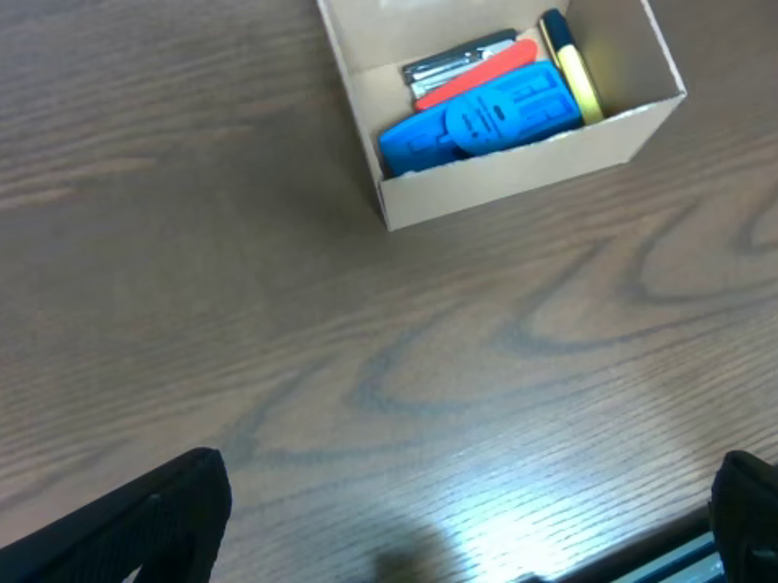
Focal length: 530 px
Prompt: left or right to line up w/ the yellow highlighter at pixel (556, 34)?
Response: It's right for the yellow highlighter at pixel (556, 34).

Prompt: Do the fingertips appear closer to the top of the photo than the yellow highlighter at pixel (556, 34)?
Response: No.

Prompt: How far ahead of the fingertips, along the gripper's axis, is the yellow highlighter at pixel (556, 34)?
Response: Close to 14.7 inches.

